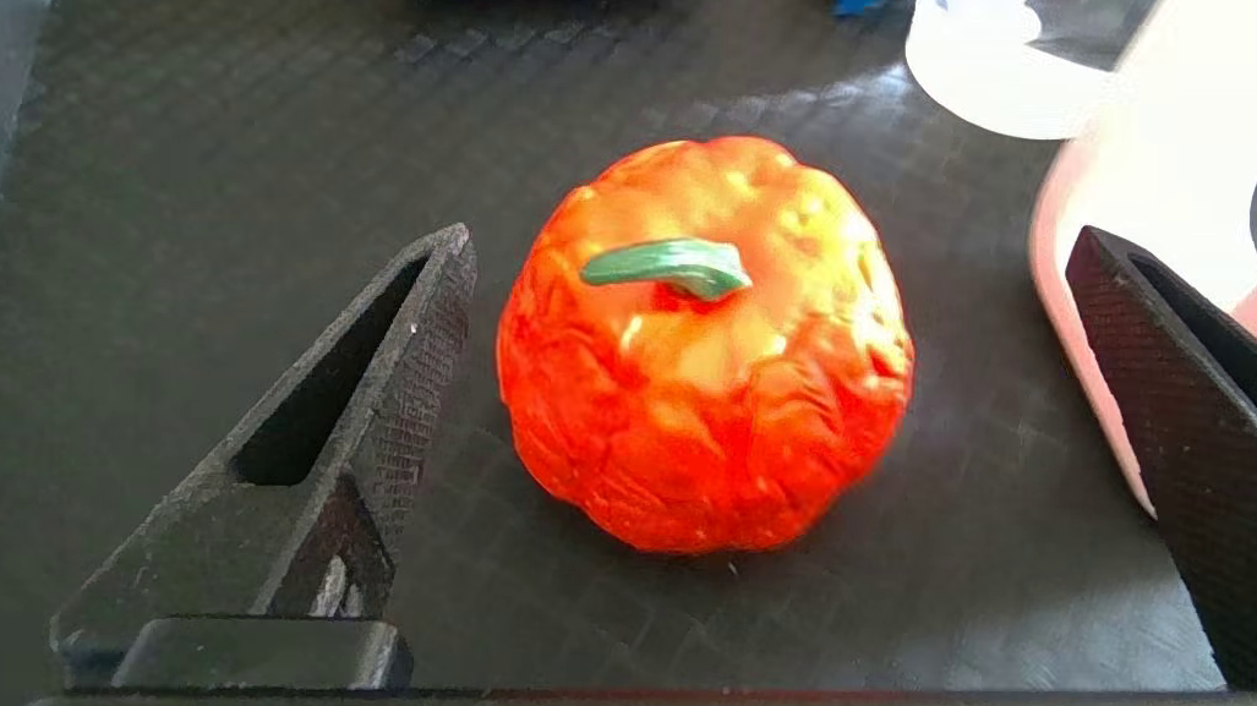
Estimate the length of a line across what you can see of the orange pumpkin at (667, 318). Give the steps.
True size: about 7.2 cm
Endpoints: (539, 231), (877, 461)
Size in pixels = sqrt((877 - 539)^2 + (461 - 231)^2) = 409 px
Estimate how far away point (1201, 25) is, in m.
0.155
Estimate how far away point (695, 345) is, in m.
0.124
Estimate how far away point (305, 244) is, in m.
0.194
